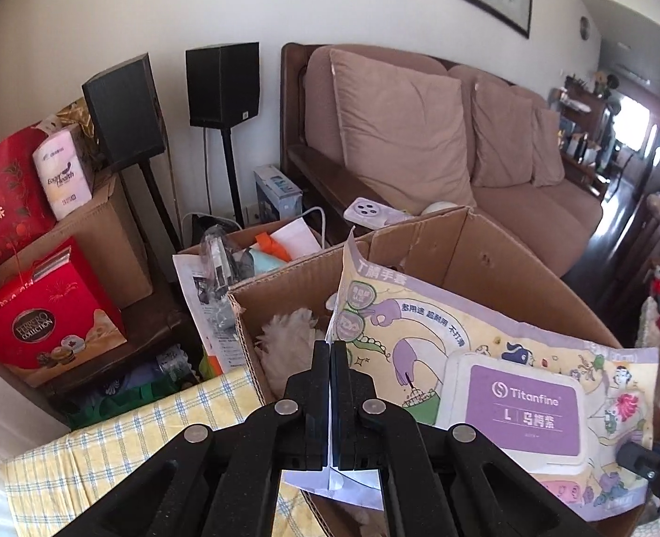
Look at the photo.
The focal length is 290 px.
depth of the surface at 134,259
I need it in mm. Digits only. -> 496
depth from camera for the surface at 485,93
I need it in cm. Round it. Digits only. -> 89
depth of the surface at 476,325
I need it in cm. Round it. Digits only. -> 18
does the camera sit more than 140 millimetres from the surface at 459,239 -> Yes.
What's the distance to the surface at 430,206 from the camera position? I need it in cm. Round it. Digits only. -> 76
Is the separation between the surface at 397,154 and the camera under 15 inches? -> No.
